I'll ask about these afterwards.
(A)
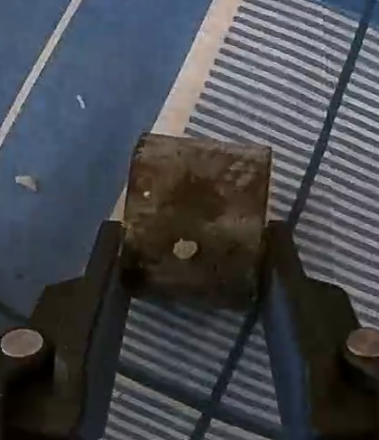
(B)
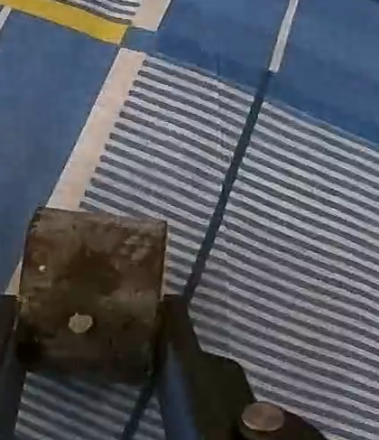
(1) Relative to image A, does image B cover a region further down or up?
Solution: up
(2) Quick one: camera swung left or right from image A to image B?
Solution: right
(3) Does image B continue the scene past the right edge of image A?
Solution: yes
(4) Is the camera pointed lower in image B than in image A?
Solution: no
